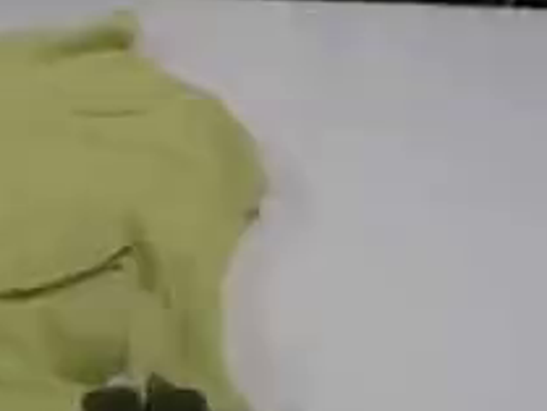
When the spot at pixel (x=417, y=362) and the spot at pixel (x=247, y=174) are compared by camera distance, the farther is the spot at pixel (x=247, y=174).
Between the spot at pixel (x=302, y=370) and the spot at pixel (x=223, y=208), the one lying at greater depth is the spot at pixel (x=223, y=208).
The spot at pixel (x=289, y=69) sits 51.0 centimetres from the camera.
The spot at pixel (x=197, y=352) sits 27.1 centimetres from the camera.
